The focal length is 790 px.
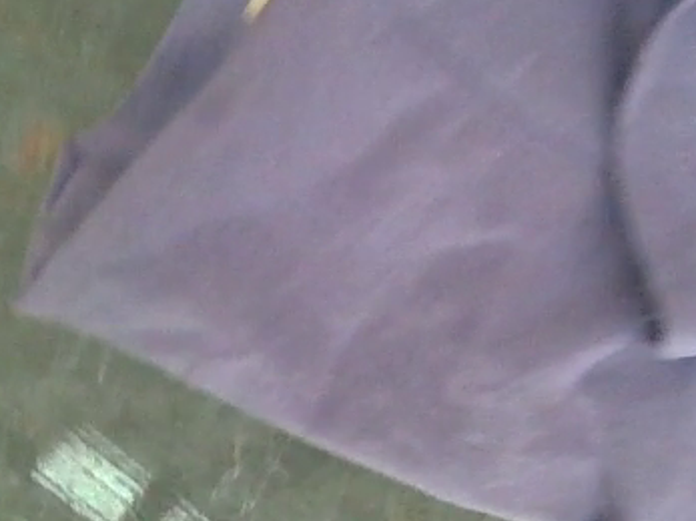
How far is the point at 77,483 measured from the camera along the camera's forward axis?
200mm

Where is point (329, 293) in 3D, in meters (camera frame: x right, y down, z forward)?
(-0.004, 0.008, 0.187)

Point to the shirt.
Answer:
(488, 189)

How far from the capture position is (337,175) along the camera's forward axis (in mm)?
182

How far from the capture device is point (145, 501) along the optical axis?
199mm

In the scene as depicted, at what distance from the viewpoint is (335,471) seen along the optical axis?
0.645 ft

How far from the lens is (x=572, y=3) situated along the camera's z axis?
186mm

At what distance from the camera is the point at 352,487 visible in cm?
19.7

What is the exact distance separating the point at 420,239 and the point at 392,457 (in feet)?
0.167

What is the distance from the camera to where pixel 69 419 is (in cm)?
19.9

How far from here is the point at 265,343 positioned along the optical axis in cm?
18.7

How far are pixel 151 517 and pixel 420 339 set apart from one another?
8.5cm

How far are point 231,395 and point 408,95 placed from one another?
8.1 centimetres

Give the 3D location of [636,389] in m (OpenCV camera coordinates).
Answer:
(0.065, 0.030, 0.180)

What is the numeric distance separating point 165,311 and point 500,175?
8.5 cm
